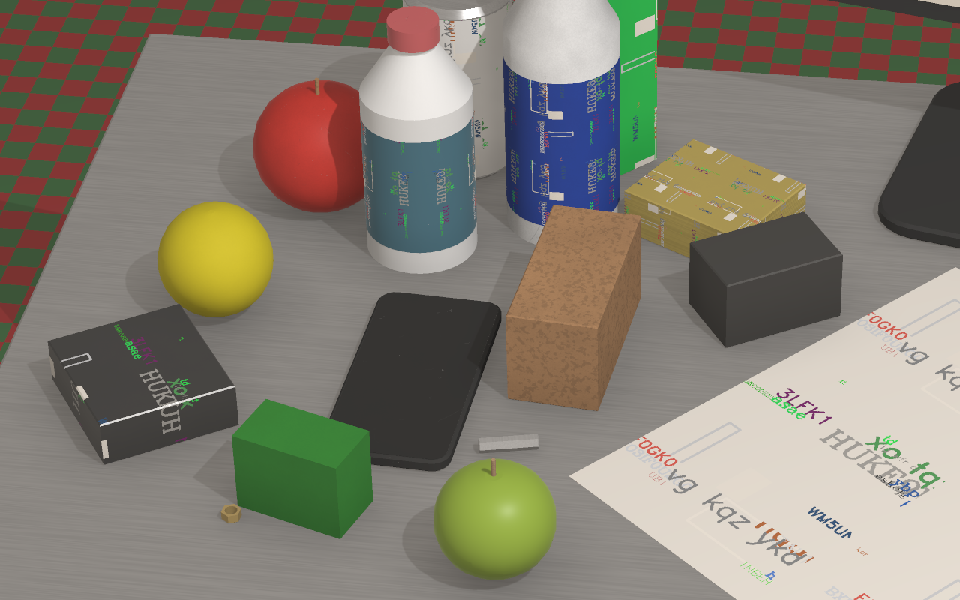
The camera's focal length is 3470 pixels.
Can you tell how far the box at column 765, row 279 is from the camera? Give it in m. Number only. 1.95
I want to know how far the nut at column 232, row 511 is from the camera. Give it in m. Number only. 1.86
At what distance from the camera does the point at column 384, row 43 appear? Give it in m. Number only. 4.02
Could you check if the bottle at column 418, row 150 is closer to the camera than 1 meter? no
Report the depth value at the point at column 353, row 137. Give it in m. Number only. 2.05
